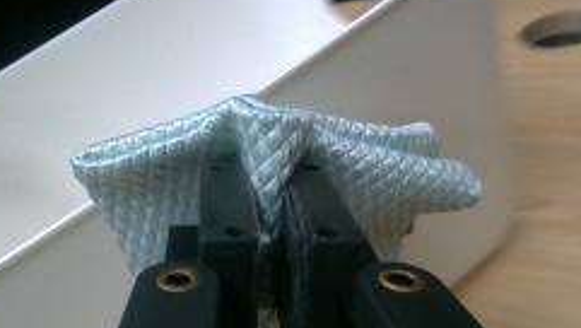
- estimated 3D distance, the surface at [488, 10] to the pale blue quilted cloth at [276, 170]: 134 mm
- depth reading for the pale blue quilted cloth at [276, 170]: 97 mm
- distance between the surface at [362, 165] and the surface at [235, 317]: 47 mm
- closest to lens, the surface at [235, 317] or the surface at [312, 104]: the surface at [235, 317]
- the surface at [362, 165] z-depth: 112 mm
